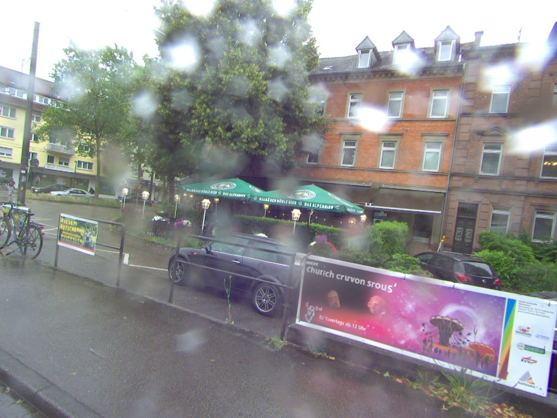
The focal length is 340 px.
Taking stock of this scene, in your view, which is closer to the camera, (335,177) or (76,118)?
(335,177)

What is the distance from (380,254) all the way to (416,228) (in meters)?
13.0

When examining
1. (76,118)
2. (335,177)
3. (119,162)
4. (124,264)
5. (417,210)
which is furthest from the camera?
(119,162)

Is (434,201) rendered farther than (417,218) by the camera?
No

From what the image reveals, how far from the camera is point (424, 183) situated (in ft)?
77.1

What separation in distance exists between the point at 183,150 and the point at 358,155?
1249cm

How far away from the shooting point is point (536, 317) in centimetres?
314

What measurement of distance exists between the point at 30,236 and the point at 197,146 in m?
12.7

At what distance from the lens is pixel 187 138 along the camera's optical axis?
18.9 metres

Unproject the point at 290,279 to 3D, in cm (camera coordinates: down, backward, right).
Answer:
(130, -659, 23)

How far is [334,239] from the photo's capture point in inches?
734

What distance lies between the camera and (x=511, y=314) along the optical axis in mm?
3209

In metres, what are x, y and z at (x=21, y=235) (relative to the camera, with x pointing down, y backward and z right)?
(0.54, -6.96, -5.44)

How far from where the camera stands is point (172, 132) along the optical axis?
66.9ft

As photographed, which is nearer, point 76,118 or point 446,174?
point 446,174

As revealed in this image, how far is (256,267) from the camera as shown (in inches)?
266

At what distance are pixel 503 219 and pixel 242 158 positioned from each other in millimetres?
16674

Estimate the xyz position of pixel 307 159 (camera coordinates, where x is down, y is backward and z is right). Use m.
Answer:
(-3.77, -27.36, 2.22)

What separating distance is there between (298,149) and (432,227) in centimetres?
1038

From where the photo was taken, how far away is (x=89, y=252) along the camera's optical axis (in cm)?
610

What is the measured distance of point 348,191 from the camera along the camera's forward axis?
24.7 metres

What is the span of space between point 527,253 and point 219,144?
1726 centimetres

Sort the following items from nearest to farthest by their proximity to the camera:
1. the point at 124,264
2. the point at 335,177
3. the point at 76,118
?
the point at 124,264, the point at 335,177, the point at 76,118
